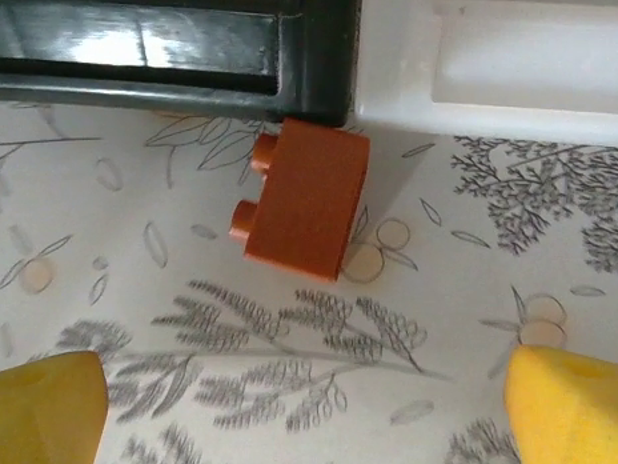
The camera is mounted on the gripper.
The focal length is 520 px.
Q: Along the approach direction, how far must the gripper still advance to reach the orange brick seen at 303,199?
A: 2.8 cm
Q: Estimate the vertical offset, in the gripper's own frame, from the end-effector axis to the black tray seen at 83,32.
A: 5.3 cm up
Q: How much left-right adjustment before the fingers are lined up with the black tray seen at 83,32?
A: 4.8 cm left
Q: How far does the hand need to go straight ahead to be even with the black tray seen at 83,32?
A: 4.6 cm
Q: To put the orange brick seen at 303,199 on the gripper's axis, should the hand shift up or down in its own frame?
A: up
